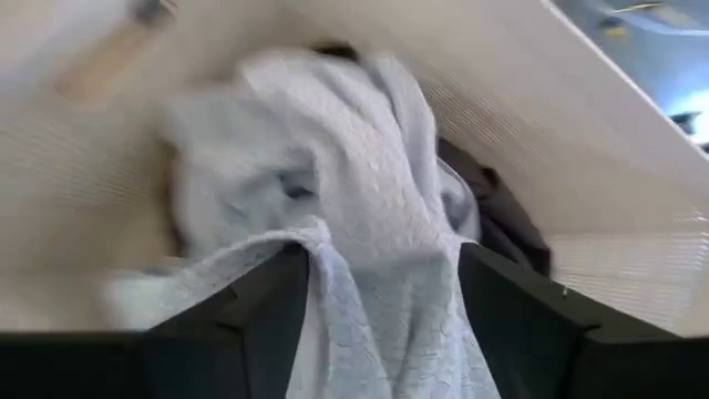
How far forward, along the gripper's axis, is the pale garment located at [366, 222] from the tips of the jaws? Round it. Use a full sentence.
To be level with the pale garment located at [366, 222], the gripper must still advance 3 cm.
